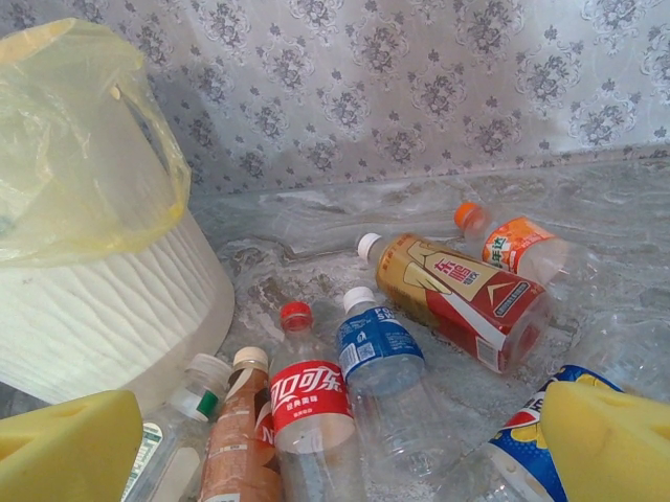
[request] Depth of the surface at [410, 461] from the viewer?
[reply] I'd say 286 mm.
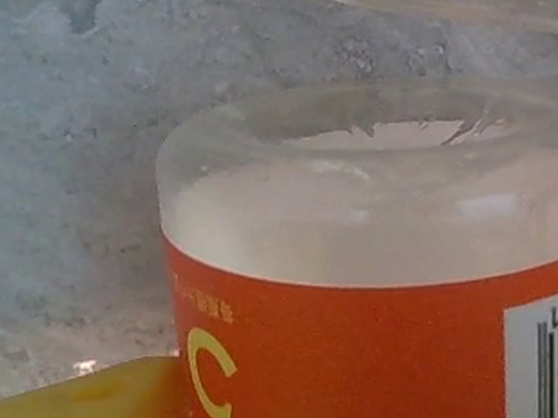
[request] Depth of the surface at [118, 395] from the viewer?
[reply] I'd say 85 mm.
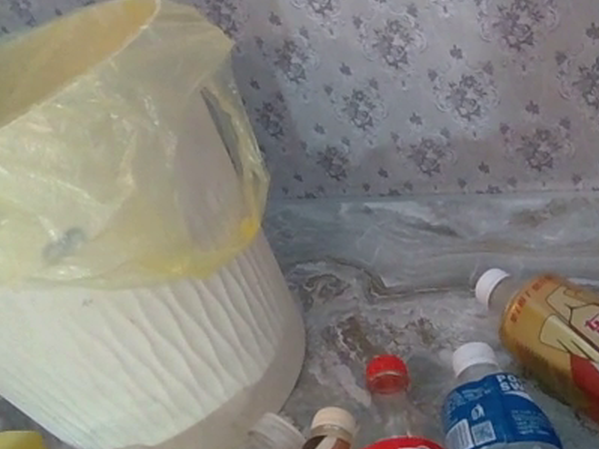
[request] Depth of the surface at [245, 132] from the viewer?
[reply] I'd say 396 mm.
